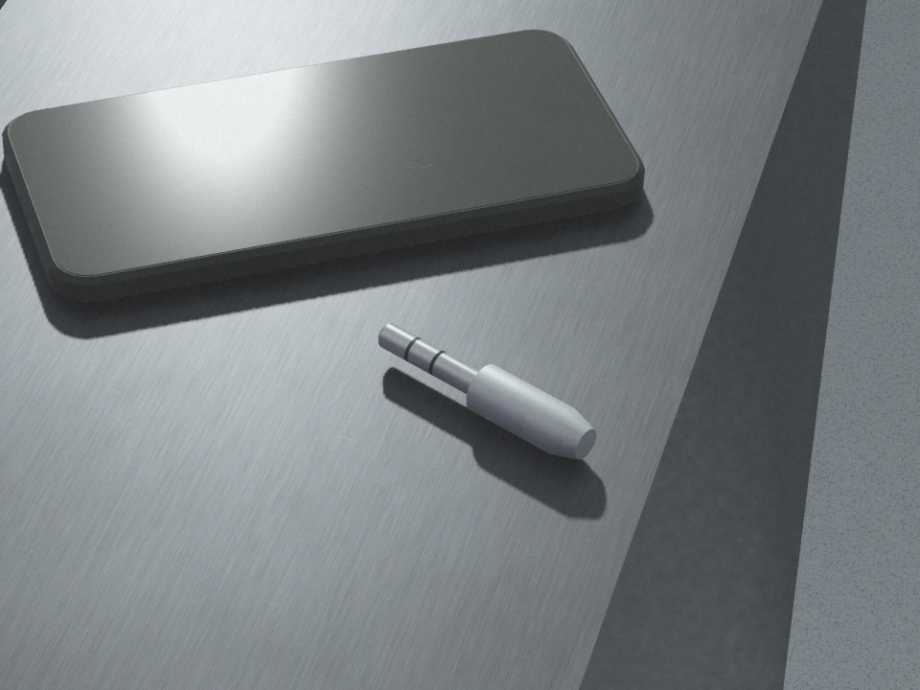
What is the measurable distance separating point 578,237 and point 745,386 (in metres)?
0.101

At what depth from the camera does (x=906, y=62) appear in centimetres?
330.3

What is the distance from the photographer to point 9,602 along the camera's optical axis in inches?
28.00

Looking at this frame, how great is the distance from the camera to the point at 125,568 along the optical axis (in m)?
0.720

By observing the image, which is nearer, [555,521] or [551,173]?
[555,521]

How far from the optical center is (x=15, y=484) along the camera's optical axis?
29.16 inches

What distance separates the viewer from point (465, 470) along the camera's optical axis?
0.748 metres

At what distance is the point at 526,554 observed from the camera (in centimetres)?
72.7

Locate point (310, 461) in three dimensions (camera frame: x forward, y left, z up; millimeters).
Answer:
(749, 34, -27)

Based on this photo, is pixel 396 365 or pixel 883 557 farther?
pixel 883 557

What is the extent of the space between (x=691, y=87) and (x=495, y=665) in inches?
8.74

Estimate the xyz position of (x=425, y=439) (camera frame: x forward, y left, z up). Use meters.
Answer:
(0.756, 0.008, -0.022)

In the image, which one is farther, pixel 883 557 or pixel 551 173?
pixel 883 557

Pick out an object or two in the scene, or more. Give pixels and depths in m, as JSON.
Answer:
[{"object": "phone", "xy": [315, 164], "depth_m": 0.823}]

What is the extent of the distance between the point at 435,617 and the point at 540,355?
93mm

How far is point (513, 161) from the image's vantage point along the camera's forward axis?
2.708 ft

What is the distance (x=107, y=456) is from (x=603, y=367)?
0.120 metres

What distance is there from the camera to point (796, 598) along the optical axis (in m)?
2.702
